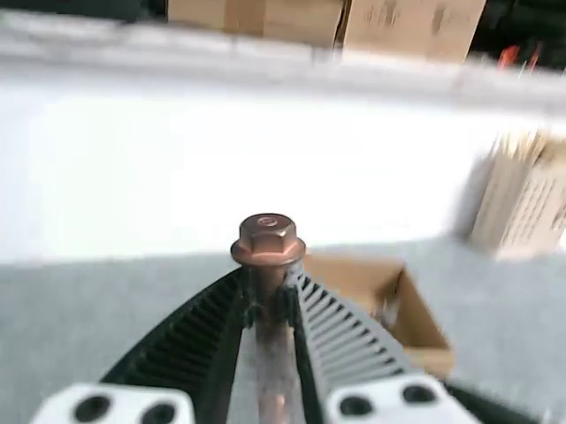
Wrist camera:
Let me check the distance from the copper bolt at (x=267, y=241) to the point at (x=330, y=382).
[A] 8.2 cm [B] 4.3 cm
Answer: B
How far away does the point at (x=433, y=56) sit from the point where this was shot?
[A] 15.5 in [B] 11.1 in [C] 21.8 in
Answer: C
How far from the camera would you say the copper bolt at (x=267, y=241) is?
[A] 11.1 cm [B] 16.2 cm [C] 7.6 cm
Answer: A
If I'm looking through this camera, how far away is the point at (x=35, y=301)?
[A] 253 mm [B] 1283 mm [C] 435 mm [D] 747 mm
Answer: C
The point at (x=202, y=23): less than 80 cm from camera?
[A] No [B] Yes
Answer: B
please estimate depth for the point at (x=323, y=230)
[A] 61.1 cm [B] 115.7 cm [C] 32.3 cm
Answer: A
